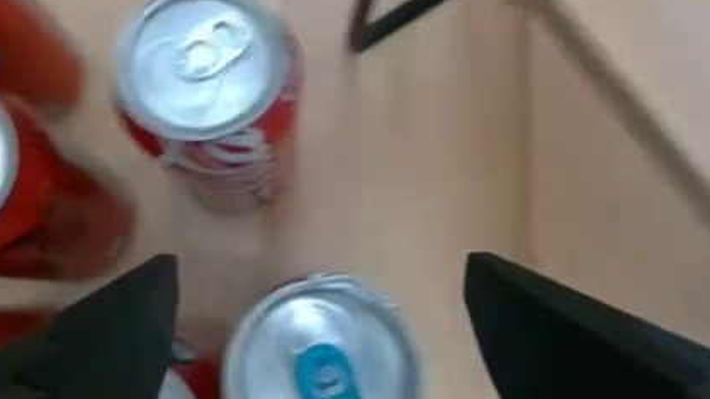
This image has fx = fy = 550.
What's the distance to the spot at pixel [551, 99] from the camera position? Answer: 12.2 in
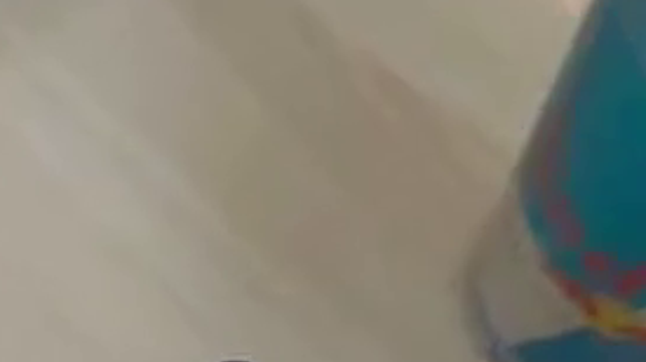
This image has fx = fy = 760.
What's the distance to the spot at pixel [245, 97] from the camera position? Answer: 8.5 in
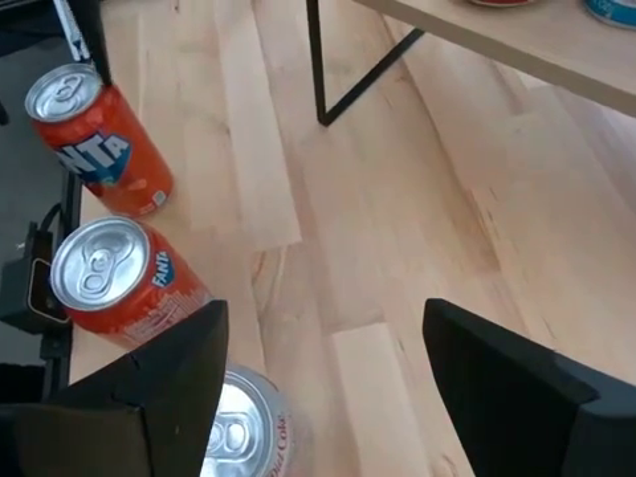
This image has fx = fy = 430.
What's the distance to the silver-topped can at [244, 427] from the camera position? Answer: 6.9 in
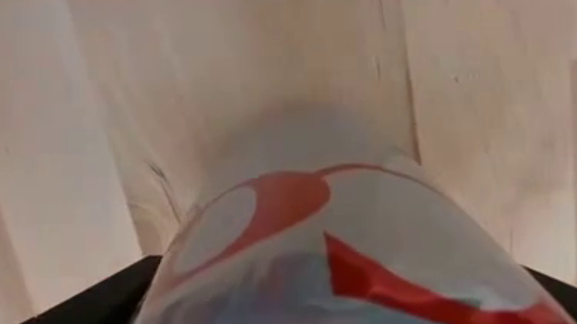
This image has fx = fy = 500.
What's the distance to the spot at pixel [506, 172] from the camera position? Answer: 6.1 in
